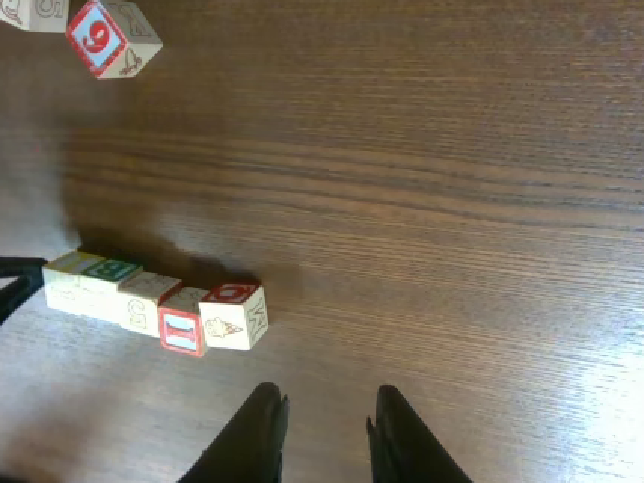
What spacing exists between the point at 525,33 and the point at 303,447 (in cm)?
28.9

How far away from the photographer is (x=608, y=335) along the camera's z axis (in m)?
0.252

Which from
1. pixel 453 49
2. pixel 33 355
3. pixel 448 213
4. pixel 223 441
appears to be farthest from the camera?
pixel 33 355

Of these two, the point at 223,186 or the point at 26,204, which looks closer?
the point at 223,186

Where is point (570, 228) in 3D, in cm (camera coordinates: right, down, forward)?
(12.2, -0.6, 23.9)

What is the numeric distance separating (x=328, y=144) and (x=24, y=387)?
13.90 inches

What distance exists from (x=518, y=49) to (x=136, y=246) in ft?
0.843

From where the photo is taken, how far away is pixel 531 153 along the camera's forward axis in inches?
9.15

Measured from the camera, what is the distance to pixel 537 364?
0.269 meters

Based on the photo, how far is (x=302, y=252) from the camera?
0.291m

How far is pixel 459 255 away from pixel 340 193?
0.237 feet

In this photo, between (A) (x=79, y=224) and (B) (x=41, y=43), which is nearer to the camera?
(B) (x=41, y=43)

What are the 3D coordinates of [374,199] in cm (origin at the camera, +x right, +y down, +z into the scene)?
(2.9, -2.3, 26.5)

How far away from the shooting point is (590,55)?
0.211 m

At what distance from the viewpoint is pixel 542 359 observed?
10.53 inches

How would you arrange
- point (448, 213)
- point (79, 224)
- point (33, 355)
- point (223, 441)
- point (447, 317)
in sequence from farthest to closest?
point (33, 355) → point (79, 224) → point (447, 317) → point (448, 213) → point (223, 441)

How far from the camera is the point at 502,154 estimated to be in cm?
23.7

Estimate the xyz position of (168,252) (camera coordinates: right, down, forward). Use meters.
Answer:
(-0.101, 0.007, 0.323)

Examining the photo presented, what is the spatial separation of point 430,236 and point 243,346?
0.415 ft

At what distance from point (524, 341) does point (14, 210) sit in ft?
1.161

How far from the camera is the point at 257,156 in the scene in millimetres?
278

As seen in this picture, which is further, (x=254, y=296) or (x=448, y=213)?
(x=254, y=296)

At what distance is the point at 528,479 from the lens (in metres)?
0.297
